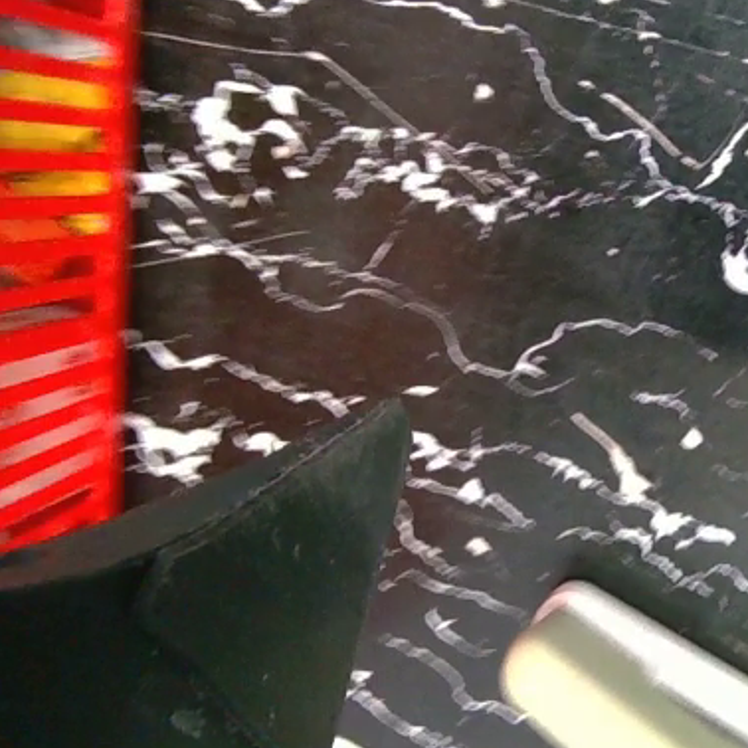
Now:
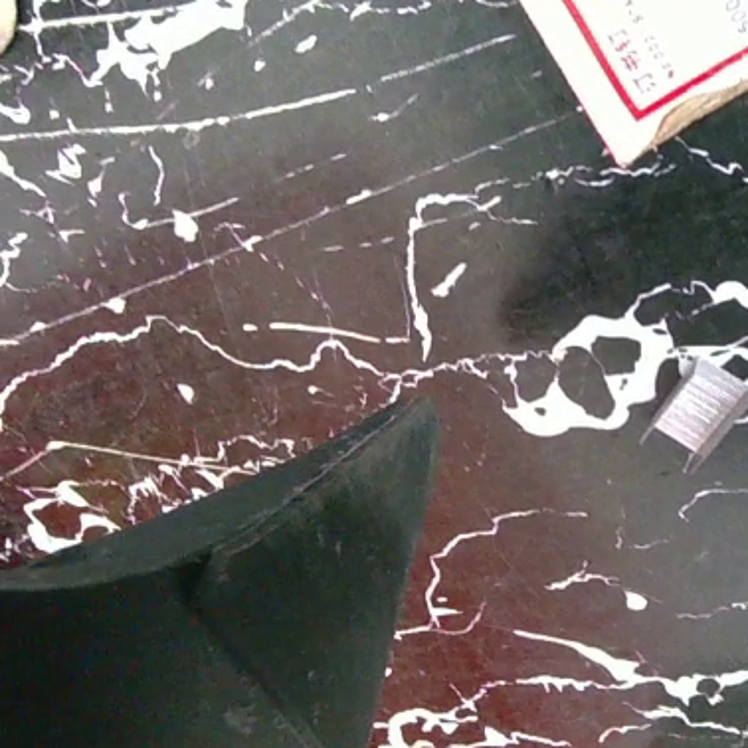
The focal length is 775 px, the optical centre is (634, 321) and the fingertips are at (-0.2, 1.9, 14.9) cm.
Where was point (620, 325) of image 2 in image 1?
out of view
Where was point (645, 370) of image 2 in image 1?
out of view
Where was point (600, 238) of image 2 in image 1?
out of view
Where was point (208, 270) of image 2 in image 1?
[595, 29]
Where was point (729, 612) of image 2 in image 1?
out of view
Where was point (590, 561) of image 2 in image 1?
[686, 392]
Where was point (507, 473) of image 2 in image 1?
[683, 297]
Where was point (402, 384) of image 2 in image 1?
[664, 194]
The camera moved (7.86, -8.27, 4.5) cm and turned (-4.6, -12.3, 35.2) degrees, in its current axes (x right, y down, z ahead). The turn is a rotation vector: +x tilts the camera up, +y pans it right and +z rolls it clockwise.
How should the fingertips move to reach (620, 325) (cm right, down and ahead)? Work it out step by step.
Same point in image 1: out of view, so can't triangulate
Depth ≈ 15.4 cm
Right of the camera = (x - centre x) × depth / focal length = (620 - 634) × 15.4 / 775 = -0.3 cm
Down from the camera = (y - centre y) × depth / focal length = (325 - 321) × 15.4 / 775 = 0.1 cm
From the fingertips = (right, down, depth) - fingertips = (-0.3, 0.1, 15.4) - (-0.2, 1.9, 14.9) = (-0.1, -1.8, 0.5) cm
Is that point where the fingertips would close? no
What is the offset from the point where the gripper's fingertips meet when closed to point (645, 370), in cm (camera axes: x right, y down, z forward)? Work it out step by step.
Same point in image 1: out of view, so can't triangulate
Depth ≈ 15.8 cm
Right of the camera = (x - centre x) × depth / focal length = (645 - 634) × 15.8 / 775 = 0.2 cm
Down from the camera = (y - centre y) × depth / focal length = (370 - 321) × 15.8 / 775 = 1.0 cm
From the fingertips = (right, down, depth) - fingertips = (0.2, 1.0, 15.8) - (-0.2, 1.9, 14.9) = (0.4, -0.9, 0.9) cm
Is that point where the fingertips would close? maybe
